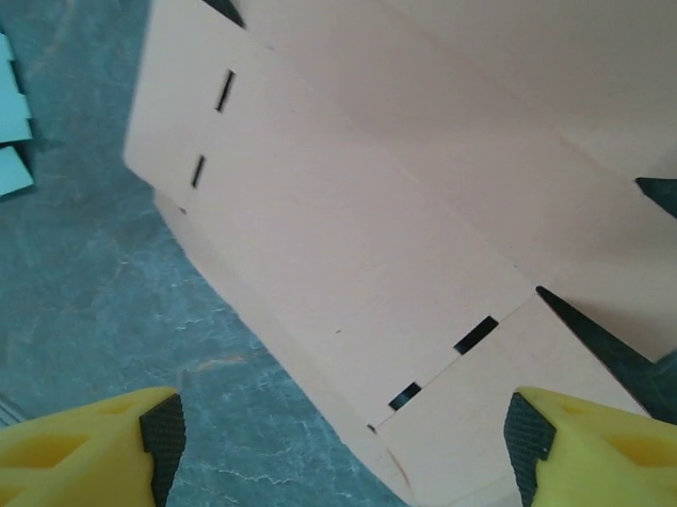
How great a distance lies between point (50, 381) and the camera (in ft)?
1.56

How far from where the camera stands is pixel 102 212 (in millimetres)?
312

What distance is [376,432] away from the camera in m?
0.19

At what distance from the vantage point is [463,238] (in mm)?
155

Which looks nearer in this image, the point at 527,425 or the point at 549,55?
the point at 527,425

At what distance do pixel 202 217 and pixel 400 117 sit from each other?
12.3 centimetres

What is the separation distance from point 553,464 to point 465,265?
0.09 m

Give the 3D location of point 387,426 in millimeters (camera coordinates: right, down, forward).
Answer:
(22, 76, 184)

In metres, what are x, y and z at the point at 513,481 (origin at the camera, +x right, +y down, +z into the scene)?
(0.068, 0.090, 0.162)

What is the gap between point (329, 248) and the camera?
0.18 m

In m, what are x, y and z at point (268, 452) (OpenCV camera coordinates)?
(-0.045, 0.126, 0.265)

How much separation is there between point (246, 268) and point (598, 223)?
0.519 feet

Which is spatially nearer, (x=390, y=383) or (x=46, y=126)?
(x=390, y=383)

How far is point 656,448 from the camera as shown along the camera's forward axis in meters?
0.07

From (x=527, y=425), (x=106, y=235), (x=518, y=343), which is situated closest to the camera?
(x=527, y=425)

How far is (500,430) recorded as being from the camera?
15.4 cm

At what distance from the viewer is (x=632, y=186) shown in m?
0.12

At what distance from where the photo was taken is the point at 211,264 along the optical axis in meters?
0.24

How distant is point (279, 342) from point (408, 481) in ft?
0.31

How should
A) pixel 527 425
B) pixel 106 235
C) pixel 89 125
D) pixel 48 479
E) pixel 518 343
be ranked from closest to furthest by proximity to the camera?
pixel 48 479 → pixel 527 425 → pixel 518 343 → pixel 89 125 → pixel 106 235

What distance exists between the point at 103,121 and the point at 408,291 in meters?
0.24

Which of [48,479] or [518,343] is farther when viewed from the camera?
[518,343]
